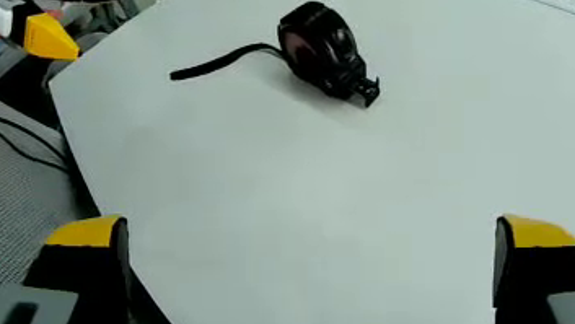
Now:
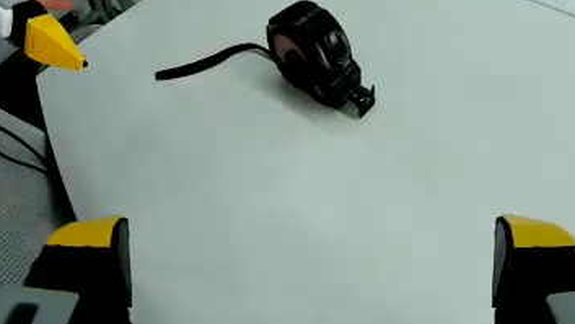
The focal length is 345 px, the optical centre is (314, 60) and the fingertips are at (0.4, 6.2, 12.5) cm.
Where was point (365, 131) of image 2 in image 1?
[371, 123]
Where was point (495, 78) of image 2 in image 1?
[492, 71]
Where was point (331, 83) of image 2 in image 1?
[339, 76]
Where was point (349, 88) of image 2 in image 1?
[355, 81]
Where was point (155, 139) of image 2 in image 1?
[171, 136]
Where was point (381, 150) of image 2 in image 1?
[386, 146]
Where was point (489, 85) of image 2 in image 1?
[486, 77]
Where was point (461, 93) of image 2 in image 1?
[460, 85]
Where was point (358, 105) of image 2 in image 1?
[364, 96]
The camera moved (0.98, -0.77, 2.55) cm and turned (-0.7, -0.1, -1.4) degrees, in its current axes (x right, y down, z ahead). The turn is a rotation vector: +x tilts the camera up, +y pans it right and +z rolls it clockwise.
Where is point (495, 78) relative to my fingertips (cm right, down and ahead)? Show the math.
Match in image 1: (492, 71)
Lens distortion: too large to triangulate
Depth by eye ≈ 31.9 cm
Right of the camera ≈ 18.6 cm
Down from the camera ≈ 1.9 cm
Offset = (right, down, depth) - fingertips = (18.6, 1.9, 31.9) - (0.4, 6.2, 12.5) = (18.2, -4.3, 19.4) cm
If I closed now, would that point be between the fingertips? no
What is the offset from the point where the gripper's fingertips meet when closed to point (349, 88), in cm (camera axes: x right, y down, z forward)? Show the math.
Match in image 1: (355, 81)
Lens distortion: small
With the camera's turn undone = (355, 81) rotated by (0.7, 0.1, 1.4) degrees = (355, 78)
Shift in y = 78 - 88 = -10 px
Pixels from centre = 78 - 60 = 18 px
Depth = (focal length · move down - pixels from centre · move ahead) / shift = (345 · (-0.77) - 18 · 2.55) / (-10) = (-265.65 - 45.9) / (-10) = -311.55 / (-10) = 31.2 cm
Right of the camera = (x - centre x) · depth / focal length = (349 - 314) · 31.2 / 345 = 3.2 cm
Down from the camera = (y - centre y) · depth / focal length = (88 - 60) · 31.2 / 345 = 2.5 cm
Offset = (right, down, depth) - fingertips = (3.2, 2.5, 31.2) - (0.4, 6.2, 12.5) = (2.8, -3.7, 18.7) cm
If I closed now, would that point be between the fingertips? no
